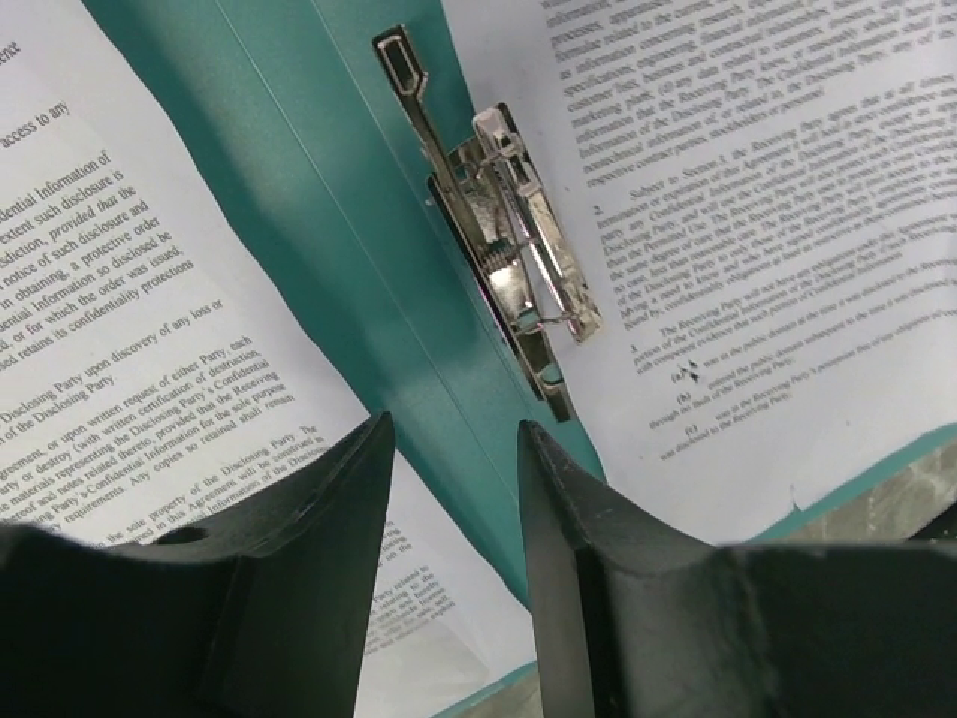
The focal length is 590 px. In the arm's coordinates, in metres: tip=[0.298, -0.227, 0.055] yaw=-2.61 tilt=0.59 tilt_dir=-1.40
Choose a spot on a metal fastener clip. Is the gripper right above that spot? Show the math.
Metal fastener clip: at (516, 275)
Spot straight below the gripper: (428, 374)
Offset right in the picture ≈ 0.025 m
Offset up in the picture ≈ 0.034 m
Picture right, in the arm's axes = (cos(yaw), sin(yaw)) = (cos(-2.61), sin(-2.61)) = (-0.862, -0.507)
Picture up, in the arm's axes = (-sin(yaw), cos(yaw)) = (0.507, -0.862)
Move = offset right * picture right + offset up * picture up = 0.025 * (-0.862, -0.507) + 0.034 * (0.507, -0.862) = (-0.004, -0.042) m
Goal = tip + move = (0.298, -0.227) + (-0.004, -0.042) = (0.294, -0.269) m
Length of the move = sqrt((-0.004)^2 + (-0.042)^2) = 0.042 m
Lined up (within 0.02 m)? 0.042 >= 0.02, so no
